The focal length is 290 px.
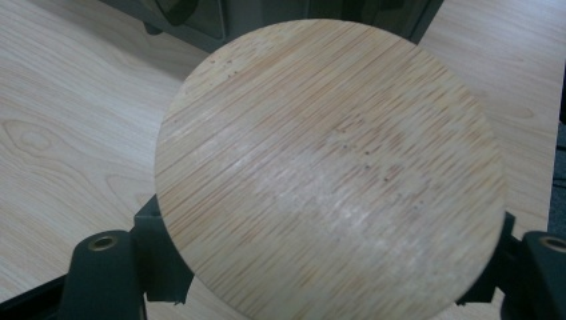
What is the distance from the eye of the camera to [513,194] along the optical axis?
213 mm

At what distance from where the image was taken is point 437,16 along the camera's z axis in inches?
11.52

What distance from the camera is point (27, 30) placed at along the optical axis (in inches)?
10.06

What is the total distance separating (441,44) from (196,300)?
29.9 cm

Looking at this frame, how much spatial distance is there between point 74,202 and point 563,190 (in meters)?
1.275

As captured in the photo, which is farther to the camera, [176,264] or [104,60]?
[104,60]

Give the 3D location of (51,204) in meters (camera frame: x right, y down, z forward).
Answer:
(-0.155, 0.030, 0.193)

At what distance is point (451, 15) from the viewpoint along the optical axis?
29.5 centimetres

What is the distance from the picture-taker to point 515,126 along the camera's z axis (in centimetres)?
23.9

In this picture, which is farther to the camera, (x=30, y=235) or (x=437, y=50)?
(x=437, y=50)

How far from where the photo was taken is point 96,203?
0.195 metres

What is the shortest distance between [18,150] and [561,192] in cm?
129.5

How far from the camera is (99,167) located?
206 millimetres

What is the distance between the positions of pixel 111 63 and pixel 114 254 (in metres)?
0.230

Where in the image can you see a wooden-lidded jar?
(330, 171)

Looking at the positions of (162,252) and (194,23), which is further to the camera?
(194,23)

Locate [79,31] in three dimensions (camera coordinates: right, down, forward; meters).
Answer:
(-0.182, -0.115, 0.258)

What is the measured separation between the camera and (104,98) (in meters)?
0.230
